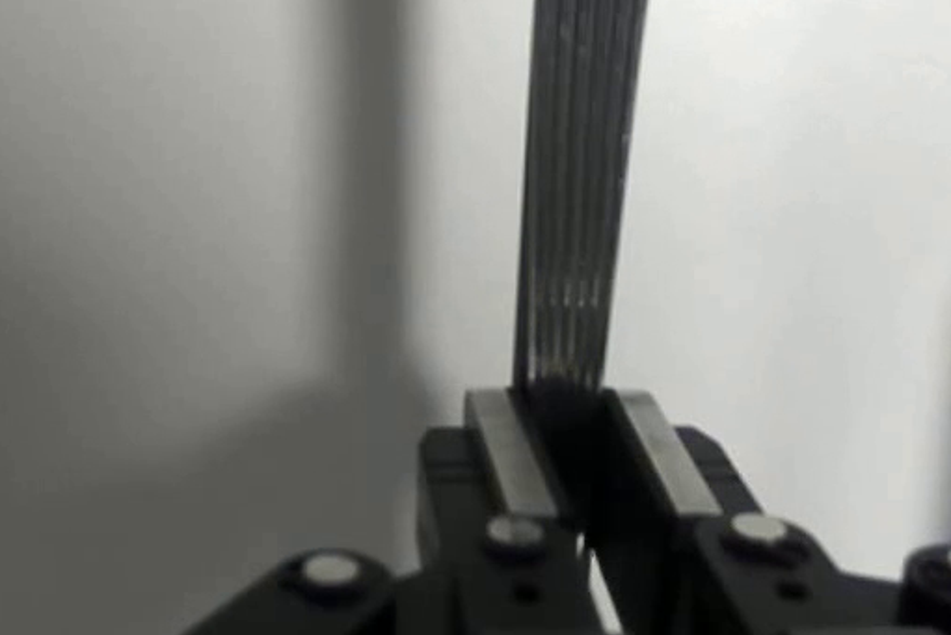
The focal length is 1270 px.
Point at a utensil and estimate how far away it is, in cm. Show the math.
Position in the image: (590, 77)
Edges: (530, 87), (635, 96)
Span in the image = √((635 - 530)² + (96 - 87)²) = 105 px
True span ≈ 1.2 cm
Distance = focal length · true span / span in the image = 1270 · 1.2 / 105 = 14.5 cm
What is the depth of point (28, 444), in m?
0.205
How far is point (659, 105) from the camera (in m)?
0.196
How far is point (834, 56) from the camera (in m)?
0.195
